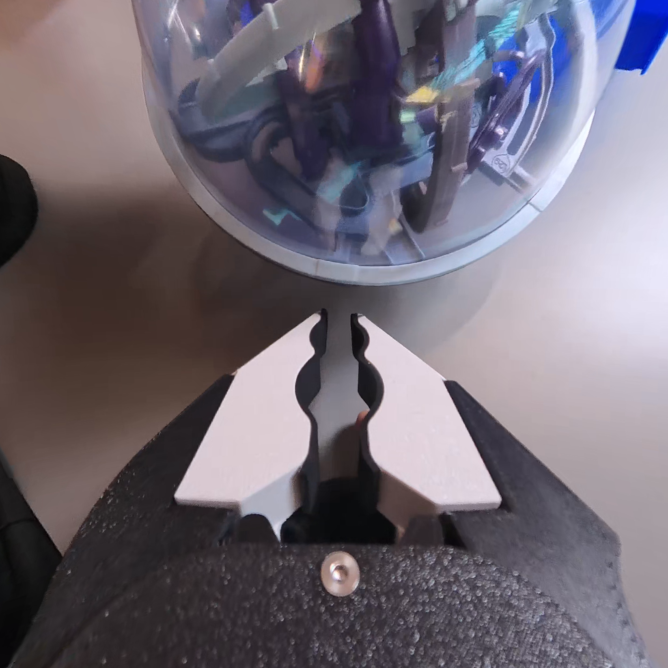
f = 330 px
Prompt: I need the actual distance from pixel (x=149, y=372) to pixel (x=229, y=378), not the on-screen one. Give it in metres.
Response: 0.132

Prompt: Report the depth value at pixel (x=418, y=403). Give it in metres.
Response: 0.085

Prompt: Tell me whether pixel (x=3, y=269) is closer to the camera than pixel (x=598, y=226). Write 1 for yes and 0 for no.
Response: 0

Prompt: In this picture, how far from the camera is pixel (x=278, y=261)? Give it in metres.
Response: 0.113

Prompt: Tell me which of pixel (x=149, y=372) and pixel (x=229, y=378) is more distant from the lens.
Response: pixel (x=149, y=372)

Prompt: What's the camera's distance to pixel (x=371, y=197)? Give it in metres.
Response: 0.092

Prompt: Checking: how far is pixel (x=371, y=197) from pixel (x=3, y=269)? Give it in metres.
Response: 0.315

